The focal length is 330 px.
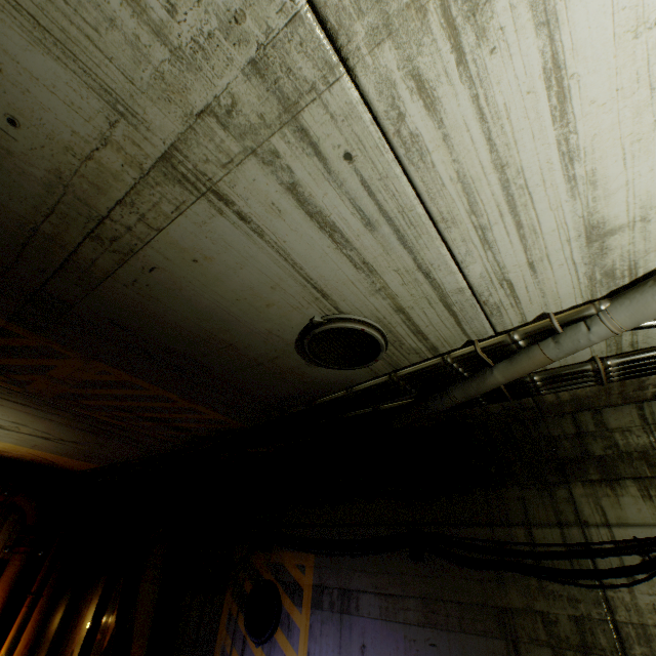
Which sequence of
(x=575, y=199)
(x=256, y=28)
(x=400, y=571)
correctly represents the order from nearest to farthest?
(x=256, y=28)
(x=575, y=199)
(x=400, y=571)

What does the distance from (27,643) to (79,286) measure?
32.6 ft

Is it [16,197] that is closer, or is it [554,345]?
[16,197]

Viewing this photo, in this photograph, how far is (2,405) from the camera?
209 inches

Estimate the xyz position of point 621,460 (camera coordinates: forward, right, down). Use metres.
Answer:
(3.88, 3.47, 1.57)

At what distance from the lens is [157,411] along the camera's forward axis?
5.04 metres

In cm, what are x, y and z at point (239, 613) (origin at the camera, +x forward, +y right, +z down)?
(584, -158, 508)

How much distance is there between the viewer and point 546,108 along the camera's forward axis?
4.99ft

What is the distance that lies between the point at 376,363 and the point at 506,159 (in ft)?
7.15

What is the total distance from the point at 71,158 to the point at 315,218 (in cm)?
143

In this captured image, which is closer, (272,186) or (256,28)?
(256,28)

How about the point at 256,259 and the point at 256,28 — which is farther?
the point at 256,259

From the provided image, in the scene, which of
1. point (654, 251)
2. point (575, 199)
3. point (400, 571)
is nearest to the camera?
point (575, 199)

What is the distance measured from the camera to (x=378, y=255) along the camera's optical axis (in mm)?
2287

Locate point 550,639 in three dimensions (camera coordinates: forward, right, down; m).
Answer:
(3.49, 2.37, 3.31)

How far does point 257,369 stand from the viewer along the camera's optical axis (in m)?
3.73

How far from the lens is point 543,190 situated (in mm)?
1831

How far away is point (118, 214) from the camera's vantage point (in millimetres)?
2162

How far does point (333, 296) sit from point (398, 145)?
123 cm

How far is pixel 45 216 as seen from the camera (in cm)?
222

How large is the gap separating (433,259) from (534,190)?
68 centimetres

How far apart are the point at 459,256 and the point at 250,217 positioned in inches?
56.1

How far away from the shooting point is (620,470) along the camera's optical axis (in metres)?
3.83
